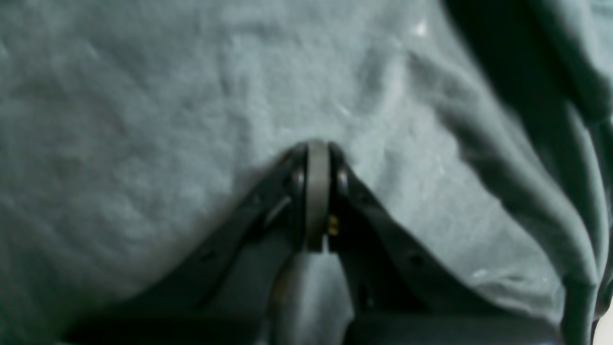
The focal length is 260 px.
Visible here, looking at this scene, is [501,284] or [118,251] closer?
[118,251]

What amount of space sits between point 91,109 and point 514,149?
195mm

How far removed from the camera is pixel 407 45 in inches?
4.68

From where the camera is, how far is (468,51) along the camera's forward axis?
131 mm

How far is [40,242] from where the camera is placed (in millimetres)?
93

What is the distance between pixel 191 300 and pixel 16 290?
0.317 ft

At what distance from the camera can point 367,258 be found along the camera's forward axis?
3.00 inches

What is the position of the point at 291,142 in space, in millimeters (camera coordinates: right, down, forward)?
(-9, -15, 115)

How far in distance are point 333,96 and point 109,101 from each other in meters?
0.09

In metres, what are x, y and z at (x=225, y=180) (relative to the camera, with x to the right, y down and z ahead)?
(-0.036, 0.002, 0.108)

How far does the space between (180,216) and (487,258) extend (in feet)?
0.53

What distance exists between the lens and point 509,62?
13.7 cm

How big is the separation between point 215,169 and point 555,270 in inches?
8.07

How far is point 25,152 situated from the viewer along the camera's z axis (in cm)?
8.9

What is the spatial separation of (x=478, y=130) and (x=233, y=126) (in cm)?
12.1

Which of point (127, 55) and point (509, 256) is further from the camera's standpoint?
point (509, 256)

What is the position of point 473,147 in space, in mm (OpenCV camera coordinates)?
(86, -15, 138)

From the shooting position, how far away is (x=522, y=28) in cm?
13.2

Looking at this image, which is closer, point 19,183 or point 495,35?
point 19,183

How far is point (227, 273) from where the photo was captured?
0.192 feet

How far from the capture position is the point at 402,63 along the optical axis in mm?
120
